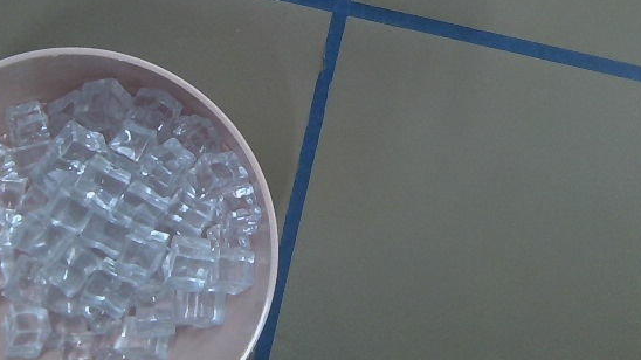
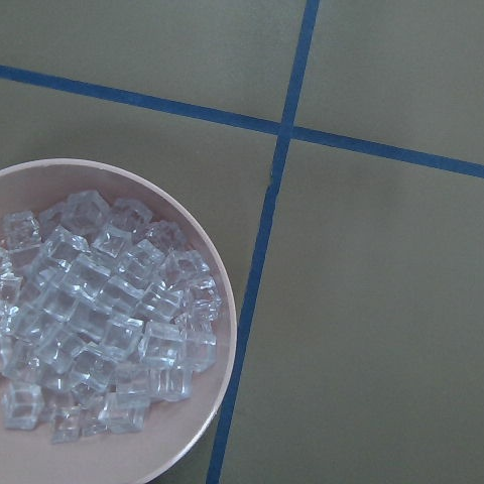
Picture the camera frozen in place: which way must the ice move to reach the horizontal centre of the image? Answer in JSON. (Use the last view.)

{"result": "right"}

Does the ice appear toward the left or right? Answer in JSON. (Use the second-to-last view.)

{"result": "left"}

